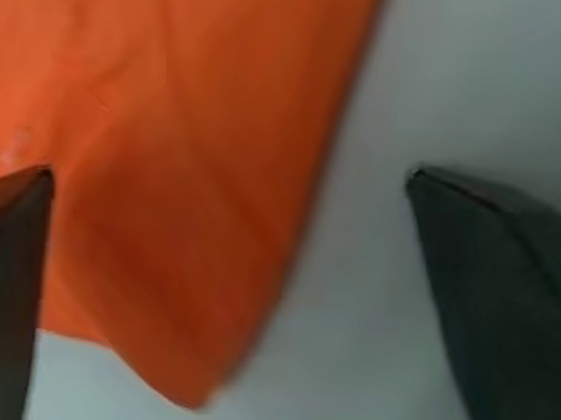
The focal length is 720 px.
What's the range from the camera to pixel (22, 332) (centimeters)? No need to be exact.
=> roughly 8 centimeters
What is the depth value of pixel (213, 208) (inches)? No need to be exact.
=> roughly 4 inches
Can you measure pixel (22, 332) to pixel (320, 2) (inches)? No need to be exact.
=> roughly 2 inches
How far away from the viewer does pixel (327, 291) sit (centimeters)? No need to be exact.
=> roughly 11 centimeters
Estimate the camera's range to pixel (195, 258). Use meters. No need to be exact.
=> roughly 0.11 meters
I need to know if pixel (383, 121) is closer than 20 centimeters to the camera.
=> yep
